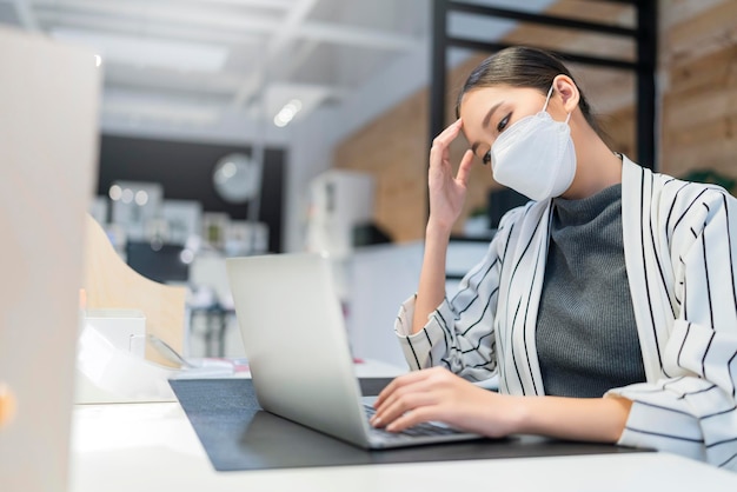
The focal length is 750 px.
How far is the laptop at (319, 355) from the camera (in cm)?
76.2
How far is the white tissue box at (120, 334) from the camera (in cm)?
114.6
